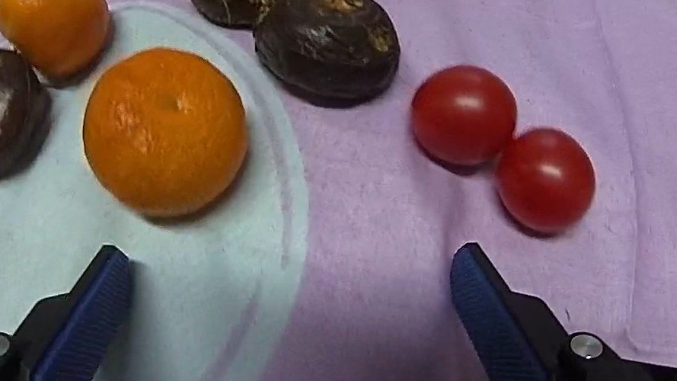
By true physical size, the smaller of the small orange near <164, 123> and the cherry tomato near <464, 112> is the cherry tomato.
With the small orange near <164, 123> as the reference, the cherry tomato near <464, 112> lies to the right in the picture.
